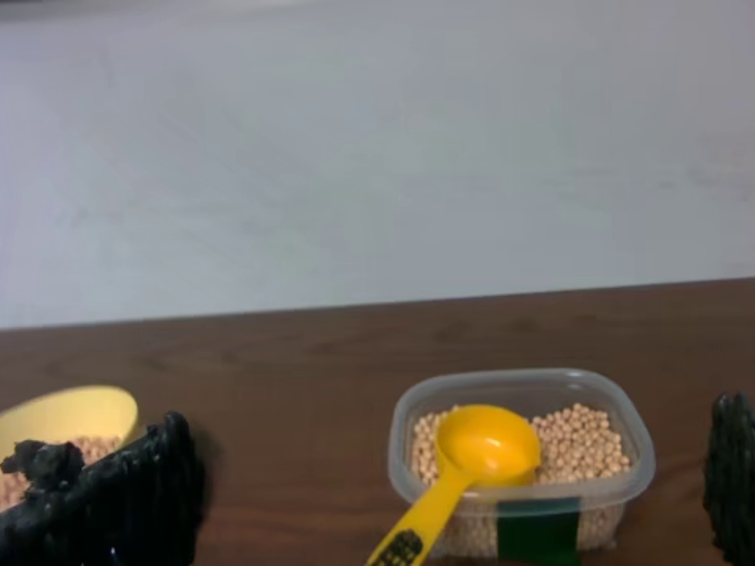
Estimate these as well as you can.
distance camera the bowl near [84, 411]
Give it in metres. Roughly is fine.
It's roughly 0.37 m from the lens.
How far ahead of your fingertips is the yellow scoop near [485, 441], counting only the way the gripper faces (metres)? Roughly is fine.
The yellow scoop near [485, 441]: 0.18 m.
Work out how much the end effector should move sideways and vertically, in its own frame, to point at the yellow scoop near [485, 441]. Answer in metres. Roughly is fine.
Shift 0.03 m to the right and 0.16 m down.
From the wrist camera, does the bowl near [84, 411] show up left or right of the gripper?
The answer is left.
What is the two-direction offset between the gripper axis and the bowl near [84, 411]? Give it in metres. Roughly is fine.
The sideways and vertical offset from the gripper's axis to the bowl near [84, 411] is 0.26 m to the left and 0.17 m down.
